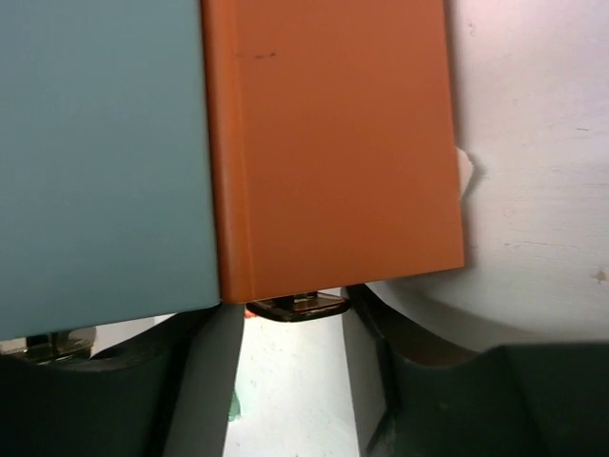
* **pixel [510, 231] z-depth:** 0.103 m.
* **measured depth of pixel [320, 391]:** 0.198 m.
* **pixel [383, 199] vs pixel [391, 433] nearer camera:** Pixel [391, 433].
* **pixel [292, 82] range from camera:** 0.082 m.
* **distance from pixel [391, 433] to pixel [292, 82]:** 0.072 m.
* **estimated 3D distance, pixel [168, 136] to pixel [383, 199]:** 0.052 m.
